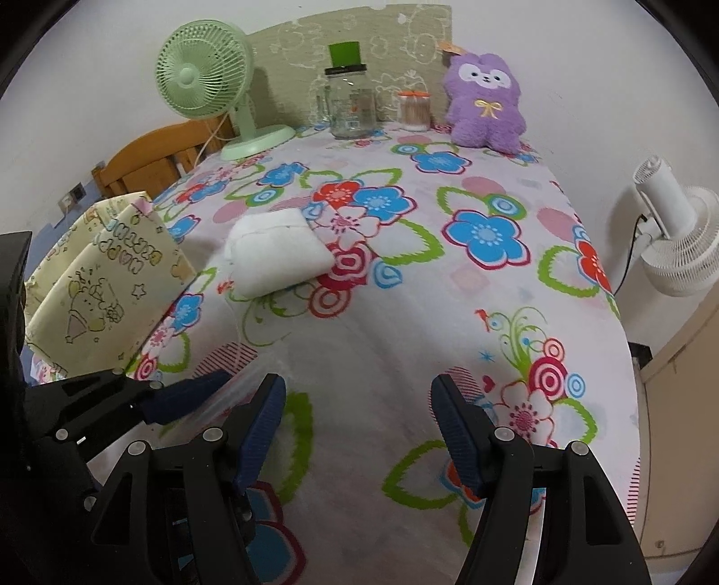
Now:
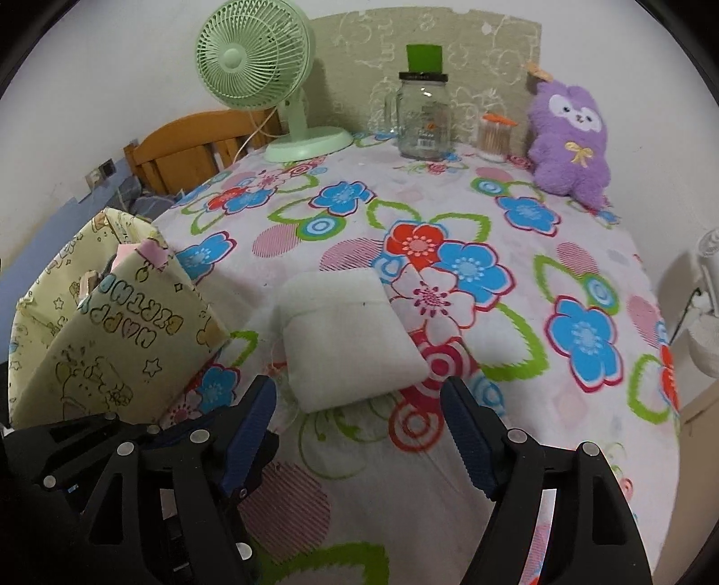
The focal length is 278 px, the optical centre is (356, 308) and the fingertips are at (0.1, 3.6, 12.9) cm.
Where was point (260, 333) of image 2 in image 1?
[218, 267]
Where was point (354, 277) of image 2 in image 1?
[282, 213]
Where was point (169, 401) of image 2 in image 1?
[151, 326]
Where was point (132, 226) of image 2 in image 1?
[123, 201]
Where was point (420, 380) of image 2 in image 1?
[329, 268]
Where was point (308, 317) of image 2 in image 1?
[245, 239]
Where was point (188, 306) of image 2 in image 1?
[166, 245]
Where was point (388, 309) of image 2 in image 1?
[307, 229]
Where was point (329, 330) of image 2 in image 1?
[261, 242]
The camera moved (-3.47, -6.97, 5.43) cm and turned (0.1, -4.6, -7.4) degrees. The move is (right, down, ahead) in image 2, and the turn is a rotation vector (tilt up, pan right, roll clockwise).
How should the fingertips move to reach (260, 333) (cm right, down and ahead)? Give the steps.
Same point in image 1: (218, 267)
Lens distortion: too large to triangulate
Depth by eye ≈ 18.8 cm
Right of the camera ≈ -6.8 cm
Down from the camera ≈ 1.8 cm
Offset = (right, down, depth) - fingertips = (-6.8, 1.8, 18.8) - (0.1, 3.6, 12.9) = (-6.9, -1.8, 5.9) cm
Would the fingertips close on that exact spot? no
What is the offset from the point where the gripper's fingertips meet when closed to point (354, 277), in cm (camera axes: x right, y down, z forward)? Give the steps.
Same point in image 1: (282, 213)
Lens distortion: too large to triangulate
Depth by eye ≈ 18.1 cm
Right of the camera = (x - centre x) × depth / focal length = (354 - 356) × 18.1 / 278 = -0.1 cm
Down from the camera = (y - centre y) × depth / focal length = (277 - 308) × 18.1 / 278 = -2.0 cm
Offset = (right, down, depth) - fingertips = (-0.1, -2.0, 18.1) - (0.1, 3.6, 12.9) = (-0.2, -5.6, 5.2) cm
Would the fingertips close on that exact spot? no
